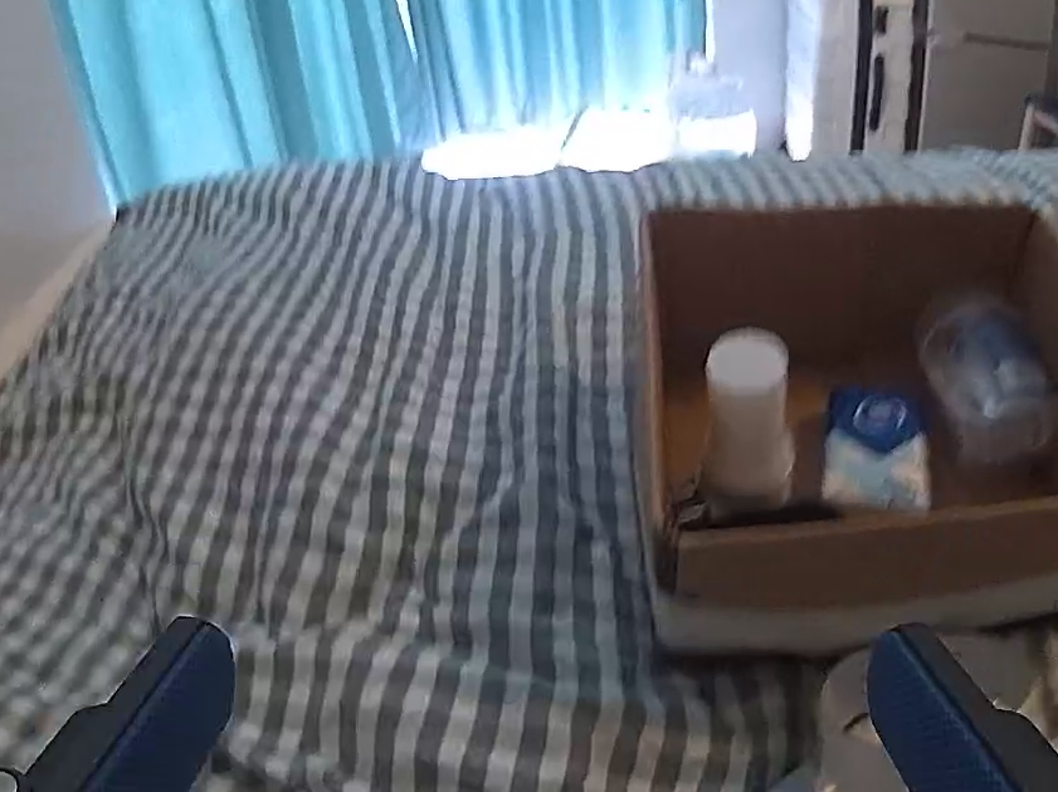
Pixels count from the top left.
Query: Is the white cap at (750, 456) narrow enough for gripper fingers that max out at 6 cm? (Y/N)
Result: Y.
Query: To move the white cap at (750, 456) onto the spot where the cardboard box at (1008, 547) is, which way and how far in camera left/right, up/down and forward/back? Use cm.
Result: Right by 8 cm, then down by 3 cm, then back by 8 cm.
